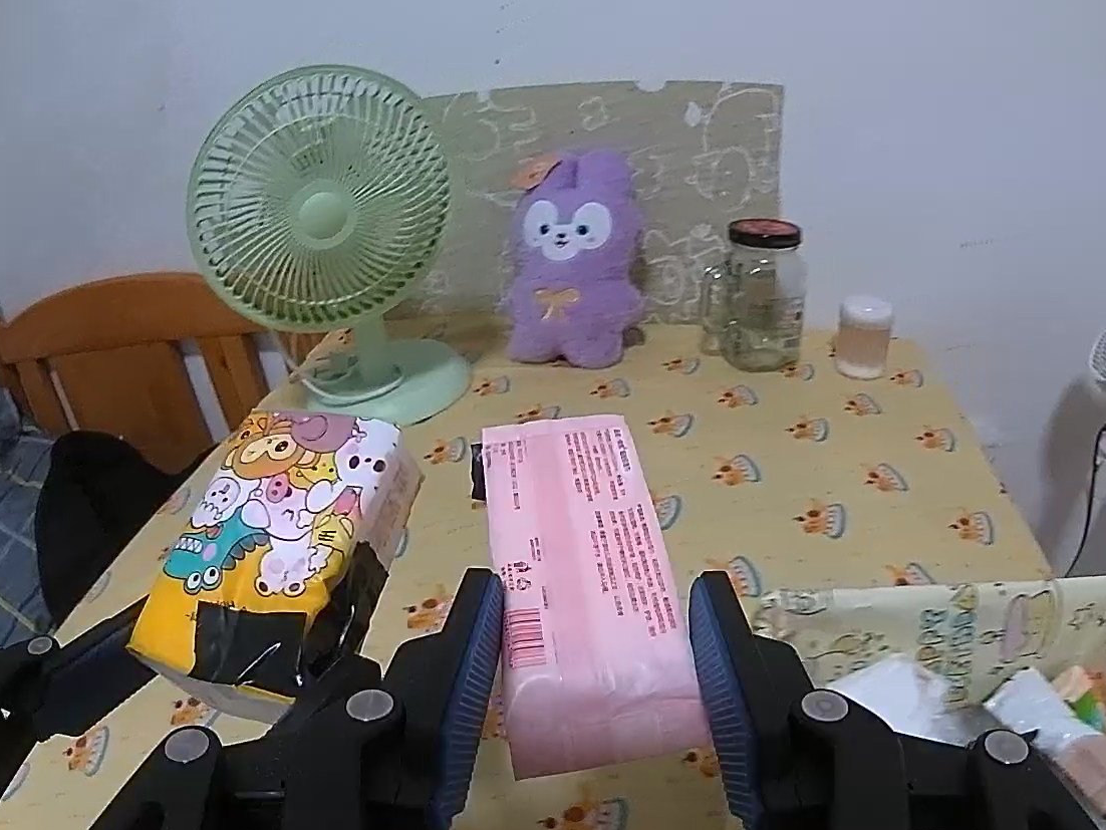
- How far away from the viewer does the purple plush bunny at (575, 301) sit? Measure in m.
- About 0.596 m from the camera.
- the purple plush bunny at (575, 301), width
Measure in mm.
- My estimate is 114 mm.
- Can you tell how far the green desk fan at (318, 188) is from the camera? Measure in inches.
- It's roughly 15.4 in from the lens.
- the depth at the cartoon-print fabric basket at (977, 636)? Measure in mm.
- It's about 221 mm away.
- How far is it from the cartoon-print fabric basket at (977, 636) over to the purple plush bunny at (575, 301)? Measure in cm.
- Around 47.1 cm.
